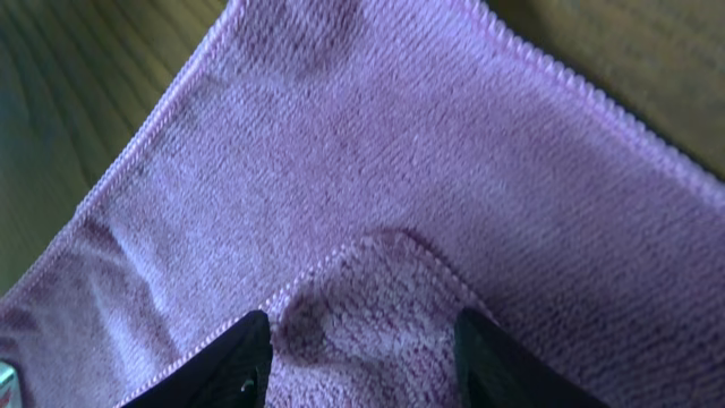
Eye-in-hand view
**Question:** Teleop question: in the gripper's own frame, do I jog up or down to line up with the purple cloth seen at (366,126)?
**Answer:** up

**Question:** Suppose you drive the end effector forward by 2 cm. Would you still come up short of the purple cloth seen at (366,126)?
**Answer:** yes

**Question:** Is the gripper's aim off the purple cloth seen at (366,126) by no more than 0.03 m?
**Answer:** no

